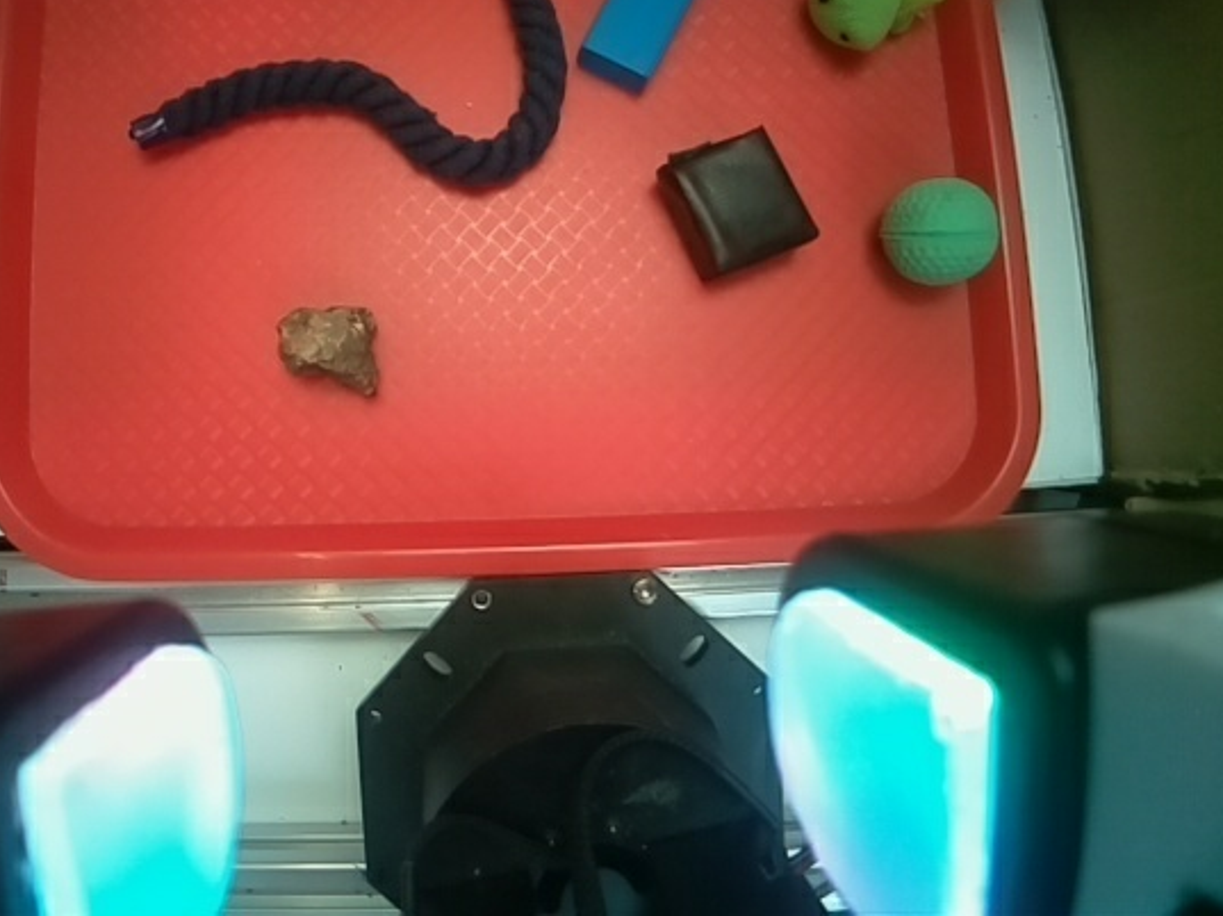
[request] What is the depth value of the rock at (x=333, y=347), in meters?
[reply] roughly 0.267 meters
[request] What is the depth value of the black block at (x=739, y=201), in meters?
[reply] roughly 0.269 meters
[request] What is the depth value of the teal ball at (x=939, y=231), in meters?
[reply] roughly 0.262 meters
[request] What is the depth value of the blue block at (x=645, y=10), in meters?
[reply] roughly 0.286 meters
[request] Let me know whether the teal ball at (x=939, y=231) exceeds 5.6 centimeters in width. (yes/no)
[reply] no
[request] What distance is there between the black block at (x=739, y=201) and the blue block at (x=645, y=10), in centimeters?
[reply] roughly 8.6 centimeters
